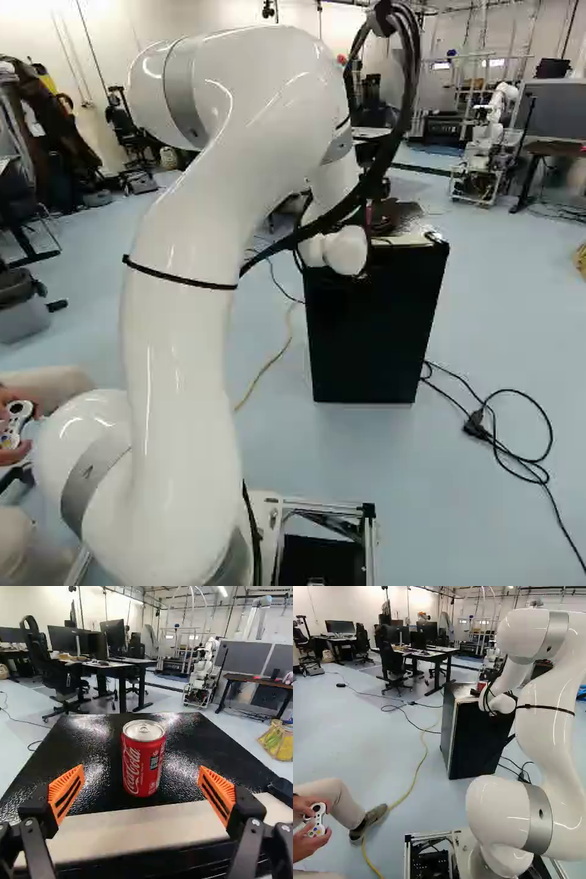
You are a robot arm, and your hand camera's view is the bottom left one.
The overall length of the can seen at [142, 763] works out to 114 mm.
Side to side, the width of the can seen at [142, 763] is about 56 mm.
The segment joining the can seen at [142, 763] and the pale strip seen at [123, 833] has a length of 91 mm.
